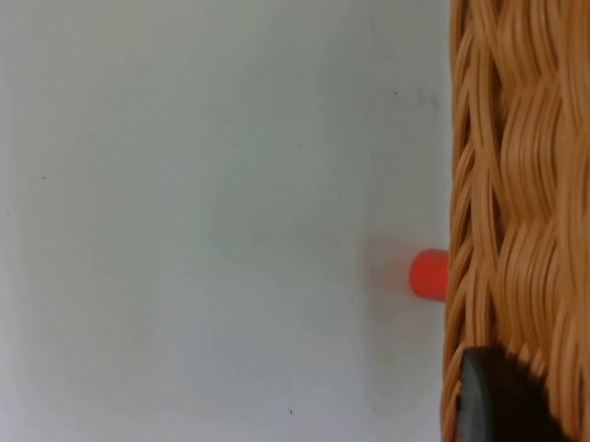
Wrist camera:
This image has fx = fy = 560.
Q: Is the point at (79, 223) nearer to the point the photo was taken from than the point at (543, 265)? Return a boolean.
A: false
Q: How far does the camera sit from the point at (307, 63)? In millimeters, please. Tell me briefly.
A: 290 mm from the camera.
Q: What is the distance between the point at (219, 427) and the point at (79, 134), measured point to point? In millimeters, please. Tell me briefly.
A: My estimate is 149 mm.
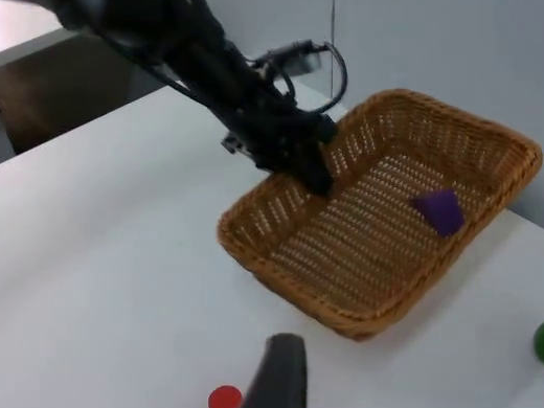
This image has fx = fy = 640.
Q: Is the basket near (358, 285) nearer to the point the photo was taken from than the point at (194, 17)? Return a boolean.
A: false
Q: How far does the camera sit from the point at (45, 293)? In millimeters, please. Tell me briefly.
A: 716 mm from the camera.
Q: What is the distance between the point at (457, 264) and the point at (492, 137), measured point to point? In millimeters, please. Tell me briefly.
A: My estimate is 147 mm.
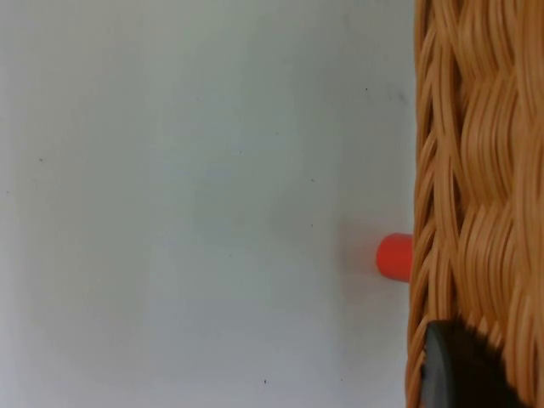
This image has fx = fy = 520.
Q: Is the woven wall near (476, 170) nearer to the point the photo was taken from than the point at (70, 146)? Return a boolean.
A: true
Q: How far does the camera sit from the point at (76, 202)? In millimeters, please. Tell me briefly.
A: 242 mm from the camera.
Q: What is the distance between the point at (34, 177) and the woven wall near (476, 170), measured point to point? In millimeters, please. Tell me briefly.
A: My estimate is 197 mm.
